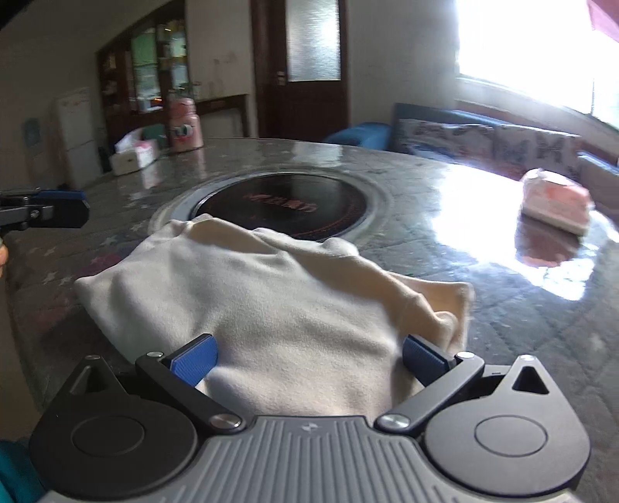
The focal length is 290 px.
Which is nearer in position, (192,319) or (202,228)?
(192,319)

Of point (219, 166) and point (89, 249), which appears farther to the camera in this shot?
point (219, 166)

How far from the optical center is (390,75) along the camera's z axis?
161.1cm

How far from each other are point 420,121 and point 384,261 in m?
1.683

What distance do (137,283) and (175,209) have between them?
211 mm

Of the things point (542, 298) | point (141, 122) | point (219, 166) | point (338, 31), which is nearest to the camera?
point (542, 298)

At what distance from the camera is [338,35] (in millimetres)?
1603

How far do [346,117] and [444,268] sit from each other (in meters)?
2.035

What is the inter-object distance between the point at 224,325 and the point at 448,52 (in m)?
2.133

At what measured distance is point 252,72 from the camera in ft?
6.619

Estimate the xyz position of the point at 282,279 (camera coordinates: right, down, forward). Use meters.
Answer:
(-0.019, 0.008, 0.197)

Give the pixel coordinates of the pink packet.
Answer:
(557,201)

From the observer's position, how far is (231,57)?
1992 mm

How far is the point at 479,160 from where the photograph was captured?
4.665ft

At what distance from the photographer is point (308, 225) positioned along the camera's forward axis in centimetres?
31.0

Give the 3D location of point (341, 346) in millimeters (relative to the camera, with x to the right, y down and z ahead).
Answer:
(17, 42, 150)

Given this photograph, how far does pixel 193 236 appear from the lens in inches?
9.81

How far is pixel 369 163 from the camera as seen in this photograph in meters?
0.499
